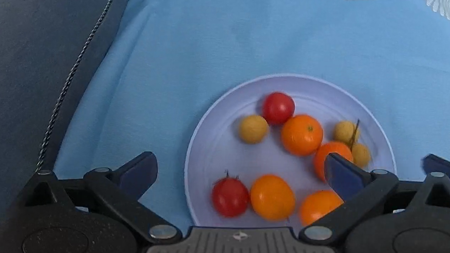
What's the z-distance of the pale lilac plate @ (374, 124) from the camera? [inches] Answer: About 9.5 inches
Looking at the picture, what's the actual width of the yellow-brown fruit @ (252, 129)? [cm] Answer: About 2.8 centimeters
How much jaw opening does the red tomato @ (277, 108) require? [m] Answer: About 0.031 meters
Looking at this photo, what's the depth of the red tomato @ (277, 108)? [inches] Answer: About 9.4 inches
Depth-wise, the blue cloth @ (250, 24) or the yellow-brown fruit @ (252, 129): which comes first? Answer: The yellow-brown fruit
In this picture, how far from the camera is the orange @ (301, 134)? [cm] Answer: About 22.3 centimeters
